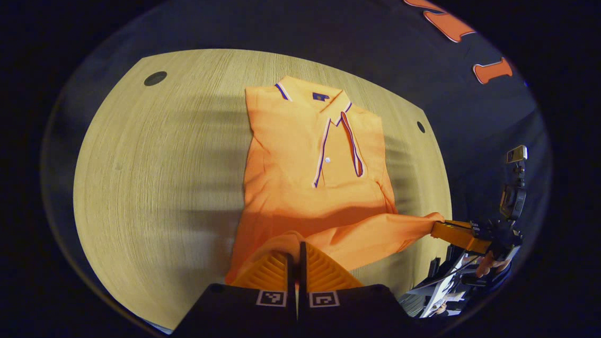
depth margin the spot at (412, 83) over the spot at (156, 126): 23.5 cm
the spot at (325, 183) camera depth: 28.0 cm
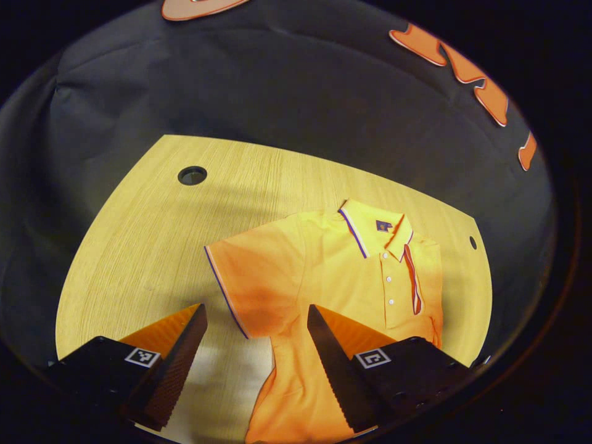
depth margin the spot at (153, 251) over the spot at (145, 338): 16.2 cm
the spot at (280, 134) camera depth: 41.3 cm
